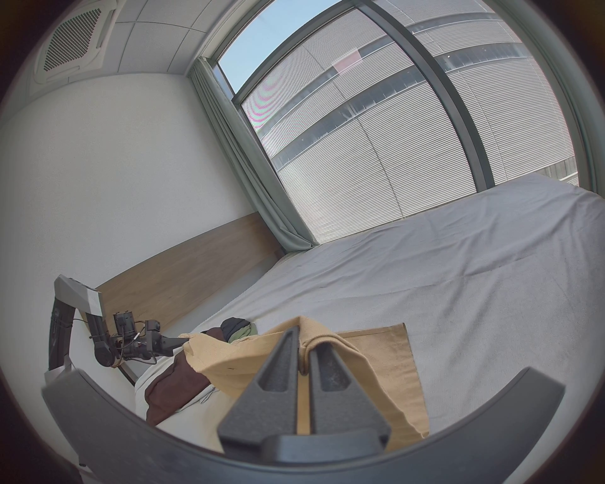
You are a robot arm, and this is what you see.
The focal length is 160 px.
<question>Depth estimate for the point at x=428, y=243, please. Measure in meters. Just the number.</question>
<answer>0.508</answer>
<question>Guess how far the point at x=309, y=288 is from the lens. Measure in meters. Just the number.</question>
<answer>0.660</answer>
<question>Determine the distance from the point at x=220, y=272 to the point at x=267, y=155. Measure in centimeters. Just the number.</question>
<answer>104.5</answer>
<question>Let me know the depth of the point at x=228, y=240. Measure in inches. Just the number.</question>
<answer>45.3</answer>
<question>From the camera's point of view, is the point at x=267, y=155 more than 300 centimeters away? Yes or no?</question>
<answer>No.</answer>
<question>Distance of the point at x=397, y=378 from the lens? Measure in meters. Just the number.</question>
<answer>0.186</answer>
